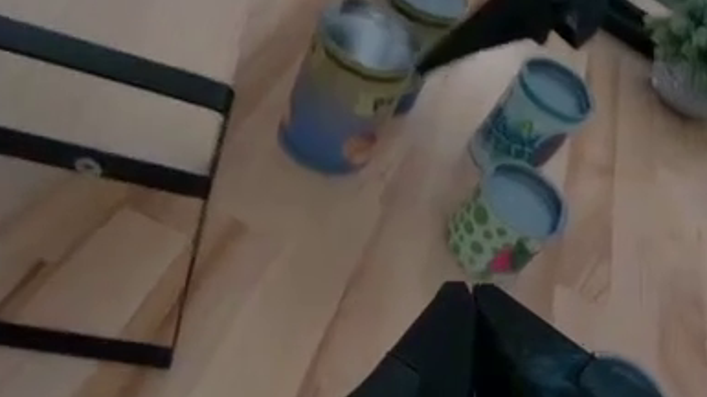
1. Give an estimate of the overall length of the silver-topped cylindrical can at 360,57. (in inches) Tell me briefly.
Best guess, 4.4 in.
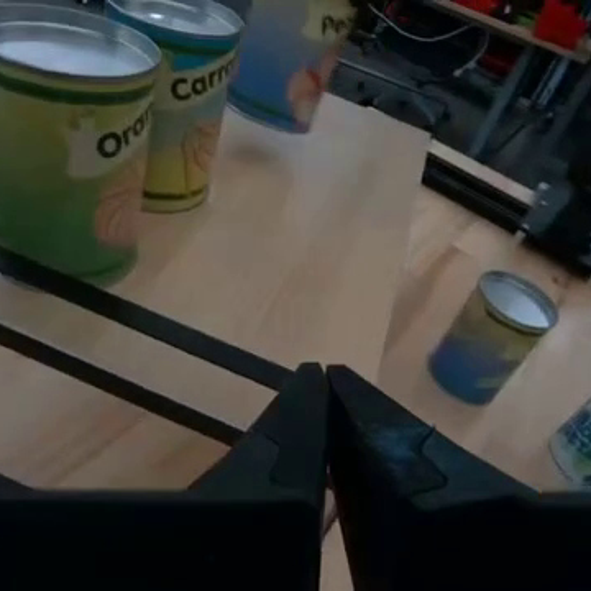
2. Give an estimate of the overall length of the silver-topped can at 506,317. (in inches) Tell me briefly.
Best guess, 4.4 in.
